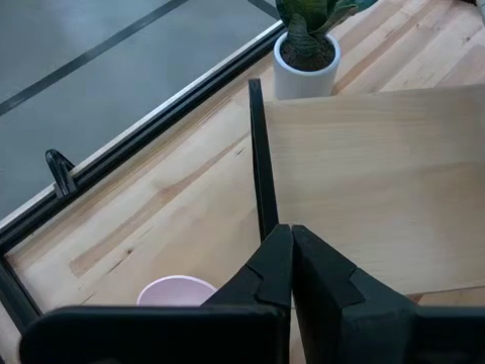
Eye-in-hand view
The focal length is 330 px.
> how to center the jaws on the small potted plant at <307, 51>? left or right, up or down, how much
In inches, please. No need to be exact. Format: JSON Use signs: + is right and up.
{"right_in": 2, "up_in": 3}
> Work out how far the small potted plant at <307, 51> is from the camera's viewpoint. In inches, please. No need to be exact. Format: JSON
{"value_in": 17}
